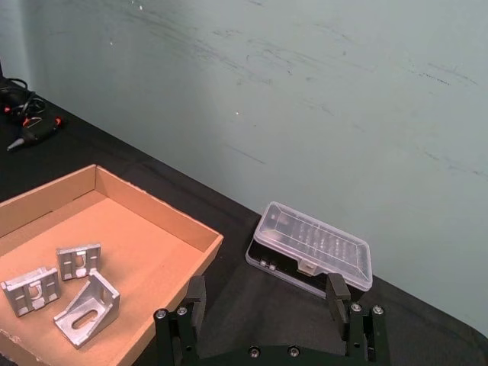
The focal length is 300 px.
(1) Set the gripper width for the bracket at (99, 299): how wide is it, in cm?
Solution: About 3.8 cm.
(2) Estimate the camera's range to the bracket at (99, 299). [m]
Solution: About 0.275 m.
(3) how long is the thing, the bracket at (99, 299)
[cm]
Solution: About 5.5 cm.
